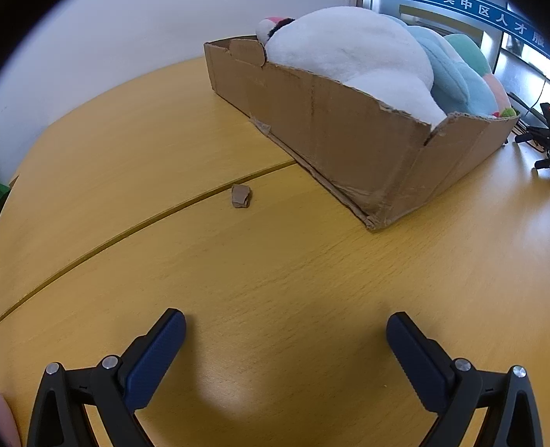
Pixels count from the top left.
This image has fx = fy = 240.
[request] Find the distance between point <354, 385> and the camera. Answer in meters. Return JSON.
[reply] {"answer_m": 0.091}
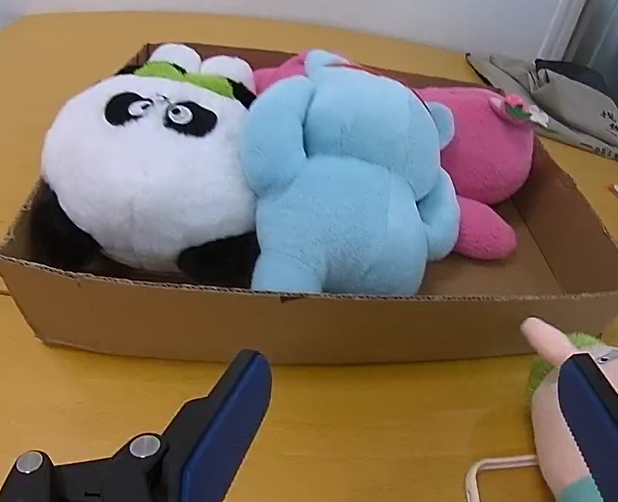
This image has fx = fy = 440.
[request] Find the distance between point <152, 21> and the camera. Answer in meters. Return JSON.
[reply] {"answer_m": 0.771}
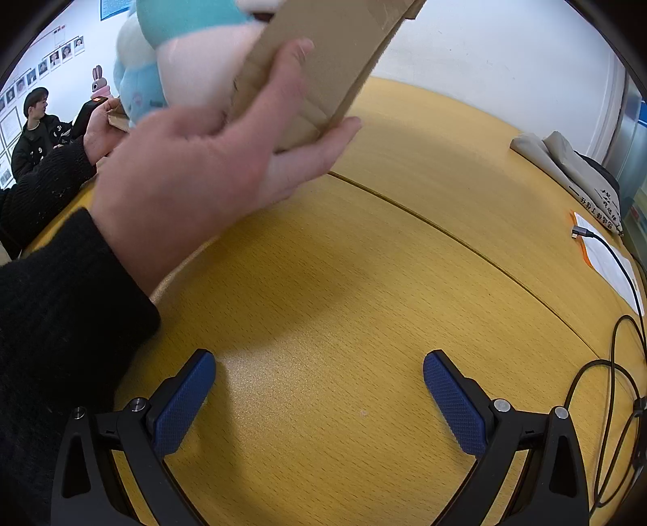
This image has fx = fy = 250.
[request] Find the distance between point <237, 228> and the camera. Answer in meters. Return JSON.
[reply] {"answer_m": 0.171}
